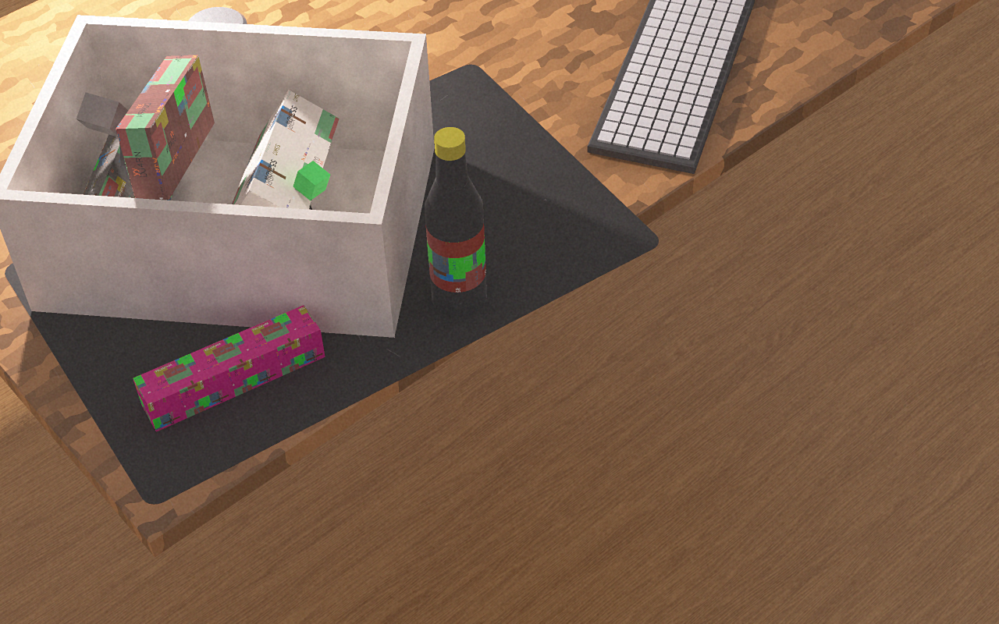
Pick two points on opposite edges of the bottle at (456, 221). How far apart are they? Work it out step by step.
Real size ≈ 5.9 cm
Edges: (425, 224), (483, 220)
Size in the image = √((483 - 425)² + (224 - 220)²) = 58 px
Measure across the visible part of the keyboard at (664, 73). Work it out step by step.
Real size ≈ 13.1 cm
Edges: (624, 59), (722, 94)
Size in the image = √((722 - 624)² + (94 - 59)²) = 104 px
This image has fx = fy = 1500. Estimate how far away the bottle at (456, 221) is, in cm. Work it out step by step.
Distance from the camera = focal length · real size / size in the image = 1500 · 5.9 / 58 = 152.6 cm
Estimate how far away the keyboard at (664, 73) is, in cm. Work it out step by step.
Distance from the camera = focal length · real size / size in the image = 1500 · 13.1 / 104 = 188.9 cm
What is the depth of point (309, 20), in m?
1.960
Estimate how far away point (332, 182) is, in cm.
174.8
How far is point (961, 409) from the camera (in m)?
2.555
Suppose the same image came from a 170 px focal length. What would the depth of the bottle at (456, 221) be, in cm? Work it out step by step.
Distance from the camera = focal length · real size / size in the image = 170 · 5.9 / 58 = 17.3 cm
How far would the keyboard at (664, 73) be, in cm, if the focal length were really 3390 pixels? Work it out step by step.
Distance from the camera = focal length · real size / size in the image = 3390 · 13.1 / 104 = 427.0 cm
